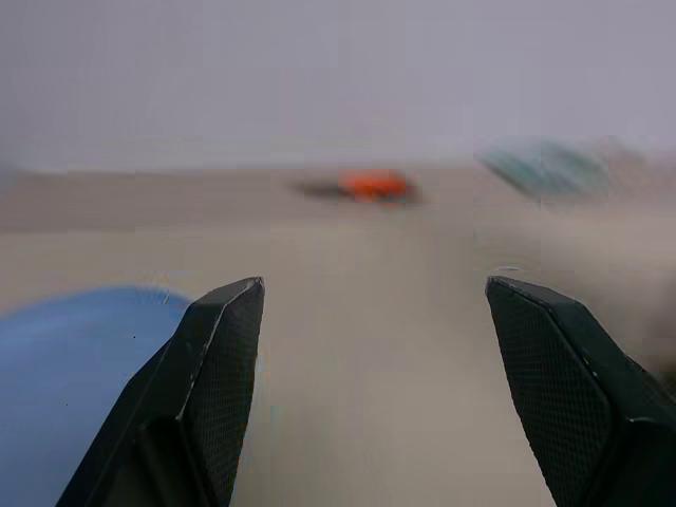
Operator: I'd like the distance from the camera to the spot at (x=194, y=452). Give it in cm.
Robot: 6.0
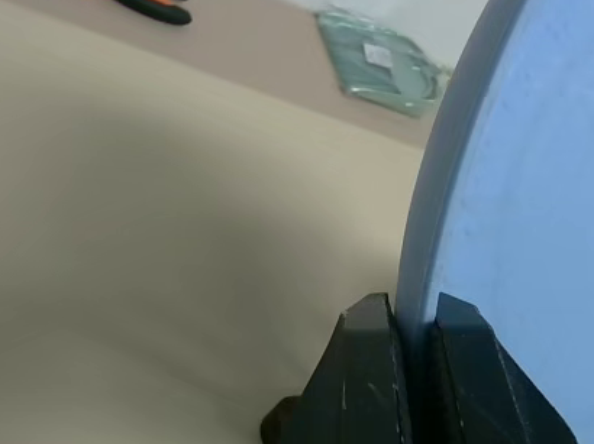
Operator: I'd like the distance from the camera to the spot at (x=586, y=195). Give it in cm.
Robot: 12.3
